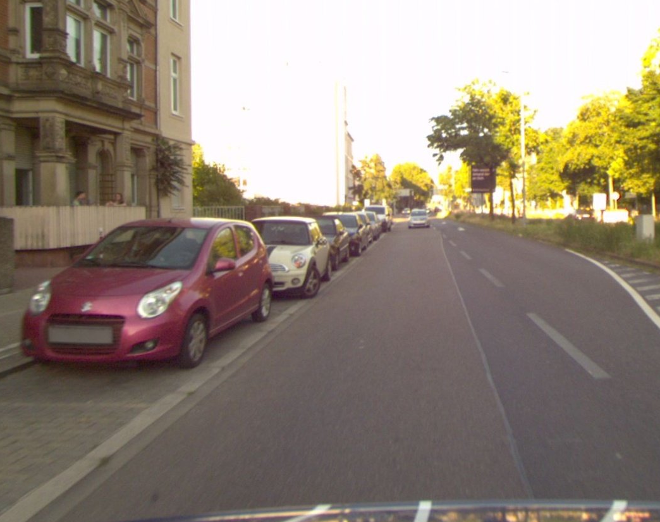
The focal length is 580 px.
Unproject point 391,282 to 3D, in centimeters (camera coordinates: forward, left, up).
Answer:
(1294, -150, -48)

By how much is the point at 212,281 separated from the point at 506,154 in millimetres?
31024

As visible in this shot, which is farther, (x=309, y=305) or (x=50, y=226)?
(x=50, y=226)

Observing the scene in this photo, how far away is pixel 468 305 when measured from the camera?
31.4 ft

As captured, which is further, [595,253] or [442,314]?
[595,253]

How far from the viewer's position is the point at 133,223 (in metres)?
18.3

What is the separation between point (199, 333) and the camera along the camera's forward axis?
6427 millimetres

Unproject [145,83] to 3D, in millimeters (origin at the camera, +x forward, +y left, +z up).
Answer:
(21775, 6338, 6468)

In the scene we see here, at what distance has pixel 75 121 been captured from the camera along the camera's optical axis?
15.9m

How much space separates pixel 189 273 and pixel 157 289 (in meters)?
0.72

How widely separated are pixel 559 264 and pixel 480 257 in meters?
3.28

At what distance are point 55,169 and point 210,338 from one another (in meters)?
10.5

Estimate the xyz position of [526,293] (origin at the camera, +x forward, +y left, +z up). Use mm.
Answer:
(10278, -3720, -608)

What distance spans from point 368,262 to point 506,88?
70.4 ft

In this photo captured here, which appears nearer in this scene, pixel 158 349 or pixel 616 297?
pixel 158 349

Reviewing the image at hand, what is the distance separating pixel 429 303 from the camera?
9960 mm

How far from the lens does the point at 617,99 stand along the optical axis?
194ft

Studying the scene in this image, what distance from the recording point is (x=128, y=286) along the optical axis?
6176mm

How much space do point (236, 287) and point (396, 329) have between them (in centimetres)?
229

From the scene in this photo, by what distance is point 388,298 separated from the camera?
10.8m

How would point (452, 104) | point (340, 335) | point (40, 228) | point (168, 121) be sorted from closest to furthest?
1. point (340, 335)
2. point (40, 228)
3. point (168, 121)
4. point (452, 104)

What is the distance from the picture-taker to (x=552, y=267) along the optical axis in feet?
45.4

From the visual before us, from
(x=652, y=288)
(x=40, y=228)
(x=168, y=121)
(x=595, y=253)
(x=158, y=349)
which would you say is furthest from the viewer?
(x=168, y=121)
